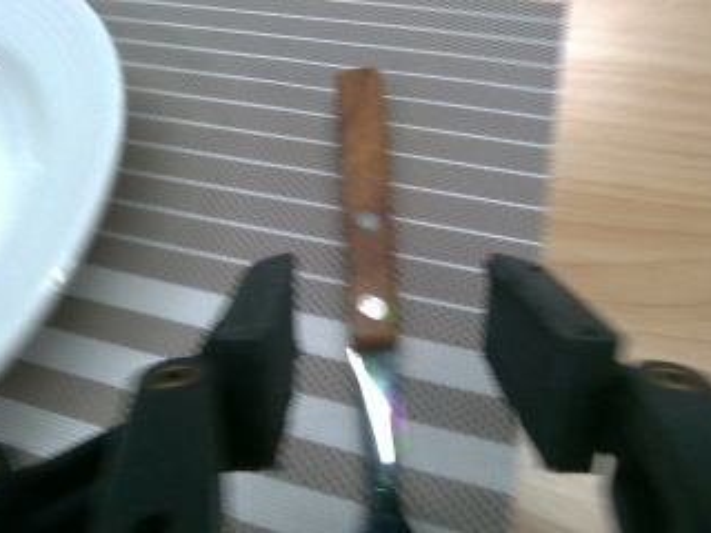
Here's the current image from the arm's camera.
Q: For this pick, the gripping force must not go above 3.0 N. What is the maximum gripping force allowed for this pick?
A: 3.0 N
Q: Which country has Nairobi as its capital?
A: Kenya
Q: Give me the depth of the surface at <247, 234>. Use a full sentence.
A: The distance from the camera to the surface at <247, 234> comes out to 6 inches.
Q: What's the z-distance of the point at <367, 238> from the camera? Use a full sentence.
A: From where the picture was taken, the point at <367, 238> is about 5 inches away.
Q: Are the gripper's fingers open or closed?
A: Open
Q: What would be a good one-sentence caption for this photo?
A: A gripper hovers over a utensil with a wooden handle on a striped placemat beside a white dish.
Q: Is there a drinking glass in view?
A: No, there is no drinking glass in view.
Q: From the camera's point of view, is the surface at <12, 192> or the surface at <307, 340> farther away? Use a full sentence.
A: Between the surface at <307, 340> and the surface at <12, 192>, the object deeper in the scene is the surface at <12, 192>.
